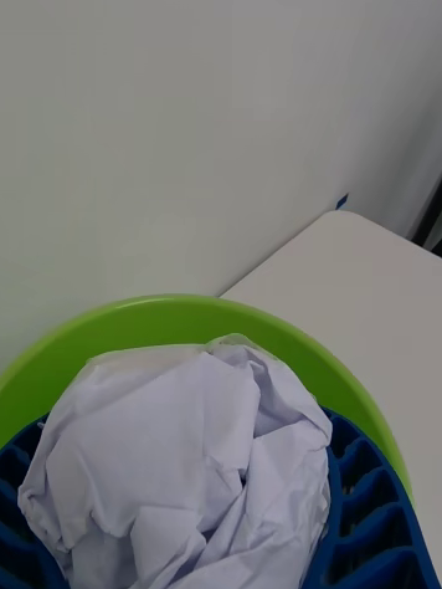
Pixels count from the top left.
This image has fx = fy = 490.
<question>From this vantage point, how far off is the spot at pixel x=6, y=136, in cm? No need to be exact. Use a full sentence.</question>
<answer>The spot at pixel x=6, y=136 is at a depth of 23 centimeters.</answer>
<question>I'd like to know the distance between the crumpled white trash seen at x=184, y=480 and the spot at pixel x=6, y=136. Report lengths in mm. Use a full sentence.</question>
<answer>Measured point to point, the crumpled white trash seen at x=184, y=480 and the spot at pixel x=6, y=136 are 206 millimeters apart.</answer>
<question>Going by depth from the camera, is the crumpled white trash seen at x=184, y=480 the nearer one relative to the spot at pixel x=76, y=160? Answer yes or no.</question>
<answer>yes</answer>
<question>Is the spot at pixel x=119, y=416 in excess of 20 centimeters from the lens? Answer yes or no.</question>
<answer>no</answer>
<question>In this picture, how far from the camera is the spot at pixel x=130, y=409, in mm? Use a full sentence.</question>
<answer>In camera coordinates, the spot at pixel x=130, y=409 has a depth of 96 millimeters.</answer>
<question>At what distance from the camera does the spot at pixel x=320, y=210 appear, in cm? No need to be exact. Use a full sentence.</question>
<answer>From the viewpoint of this photo, the spot at pixel x=320, y=210 is 64 centimeters away.</answer>
